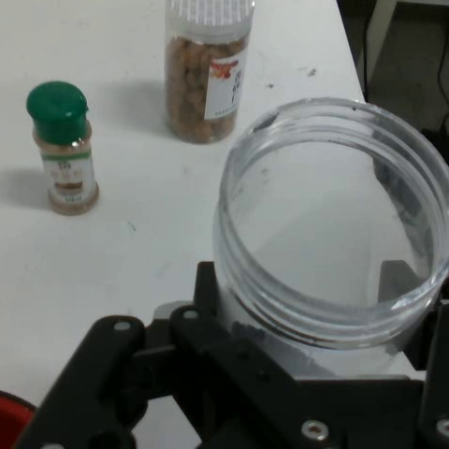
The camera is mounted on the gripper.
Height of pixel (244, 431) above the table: 9.7 in
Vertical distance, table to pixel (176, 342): 8.7 in
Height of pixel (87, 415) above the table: 9.6 in
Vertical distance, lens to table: 13.8 in
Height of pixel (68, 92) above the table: 4.0 in
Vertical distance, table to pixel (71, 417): 9.6 in
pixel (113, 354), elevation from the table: 9.0 in
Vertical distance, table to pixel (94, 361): 9.1 in
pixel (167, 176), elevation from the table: 0.0 in
